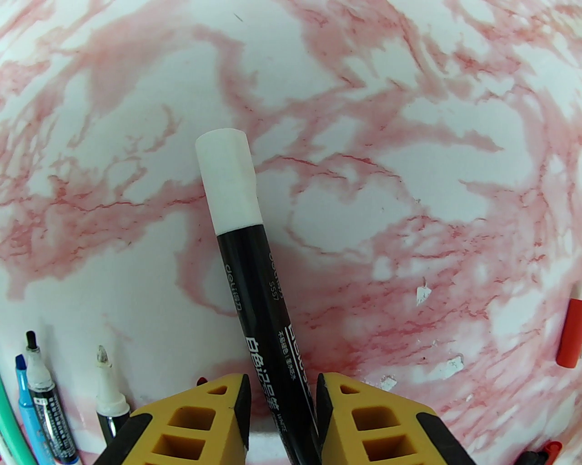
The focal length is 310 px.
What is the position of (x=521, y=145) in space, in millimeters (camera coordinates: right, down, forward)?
(115, -43, 107)

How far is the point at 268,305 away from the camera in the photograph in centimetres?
8.7

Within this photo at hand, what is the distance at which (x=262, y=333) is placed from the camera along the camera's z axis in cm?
8.6

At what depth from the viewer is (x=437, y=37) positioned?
0.107 metres

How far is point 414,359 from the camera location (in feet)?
0.332

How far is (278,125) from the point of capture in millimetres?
103

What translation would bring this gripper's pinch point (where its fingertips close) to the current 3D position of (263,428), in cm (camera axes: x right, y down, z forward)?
(-0.2, 2.8, 0.7)

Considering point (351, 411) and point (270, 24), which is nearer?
point (351, 411)

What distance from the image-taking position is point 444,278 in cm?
10.3

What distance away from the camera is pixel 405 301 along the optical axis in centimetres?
10.2

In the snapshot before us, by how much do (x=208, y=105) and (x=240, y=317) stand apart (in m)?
0.074

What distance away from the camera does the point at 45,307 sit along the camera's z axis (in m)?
0.097

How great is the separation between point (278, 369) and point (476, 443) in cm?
12.2

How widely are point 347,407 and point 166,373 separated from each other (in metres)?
0.066

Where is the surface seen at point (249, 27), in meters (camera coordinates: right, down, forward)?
(-0.014, -0.085, 0.104)

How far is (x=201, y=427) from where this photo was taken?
0.242 ft

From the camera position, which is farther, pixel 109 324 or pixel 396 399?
pixel 109 324

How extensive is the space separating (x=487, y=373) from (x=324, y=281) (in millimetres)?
91

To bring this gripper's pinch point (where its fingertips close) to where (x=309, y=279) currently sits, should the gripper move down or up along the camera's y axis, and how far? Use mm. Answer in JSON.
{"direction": "up", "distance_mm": 31}

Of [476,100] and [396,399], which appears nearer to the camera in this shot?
[396,399]

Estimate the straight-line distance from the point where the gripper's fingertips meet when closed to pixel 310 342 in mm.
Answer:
19

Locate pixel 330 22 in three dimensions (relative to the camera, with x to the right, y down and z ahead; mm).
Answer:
(21, -90, 105)

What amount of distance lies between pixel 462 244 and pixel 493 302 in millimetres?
31

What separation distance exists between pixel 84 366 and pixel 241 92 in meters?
0.125

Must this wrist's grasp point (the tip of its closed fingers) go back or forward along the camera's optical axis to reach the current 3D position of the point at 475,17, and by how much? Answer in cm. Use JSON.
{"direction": "forward", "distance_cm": 1.8}
